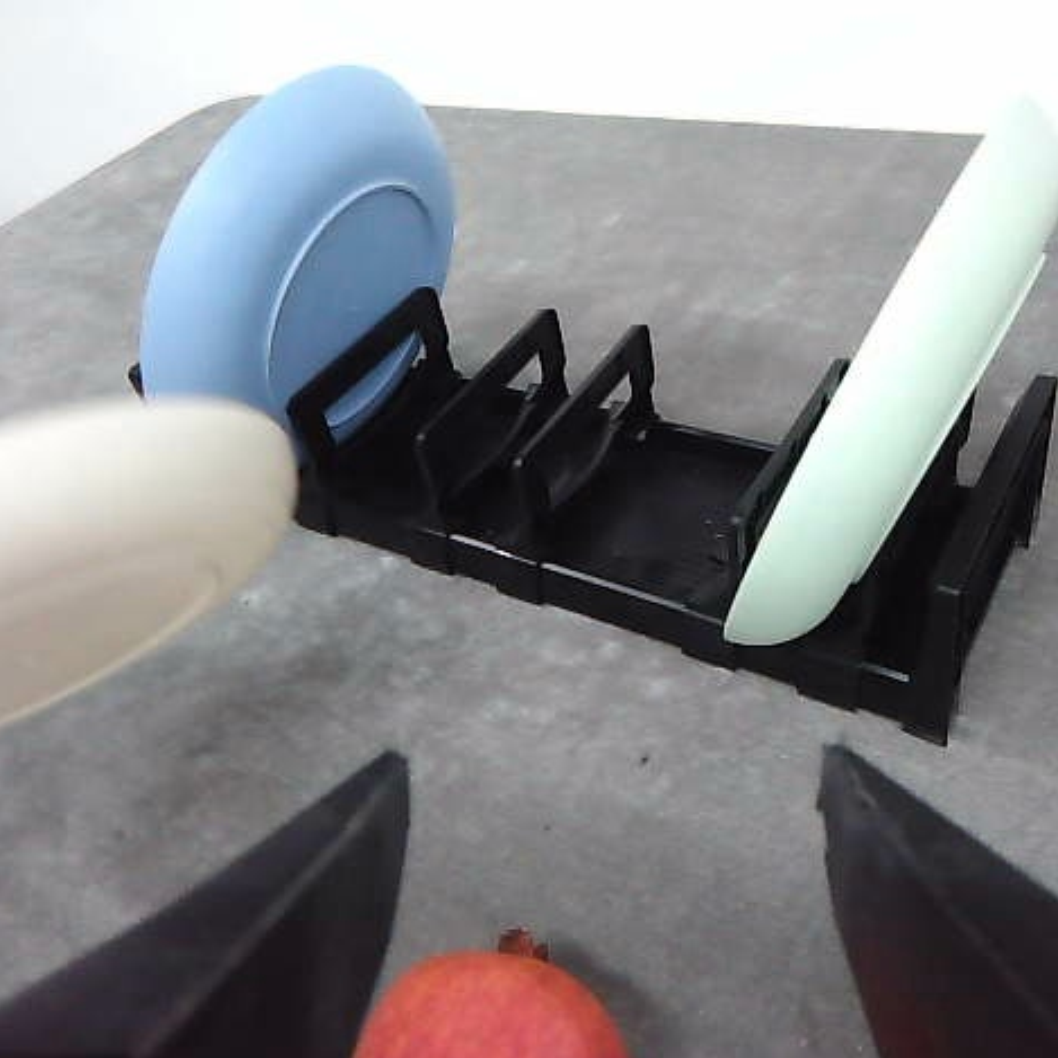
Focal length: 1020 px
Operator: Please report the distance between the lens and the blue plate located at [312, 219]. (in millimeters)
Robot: Roughly 408 mm.
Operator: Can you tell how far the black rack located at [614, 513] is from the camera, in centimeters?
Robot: Roughly 46.9 cm.
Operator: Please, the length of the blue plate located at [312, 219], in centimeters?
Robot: Roughly 16.6 cm.
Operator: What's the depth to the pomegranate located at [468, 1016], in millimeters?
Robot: Roughly 249 mm.
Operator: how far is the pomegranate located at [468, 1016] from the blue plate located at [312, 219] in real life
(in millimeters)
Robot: Roughly 303 mm.
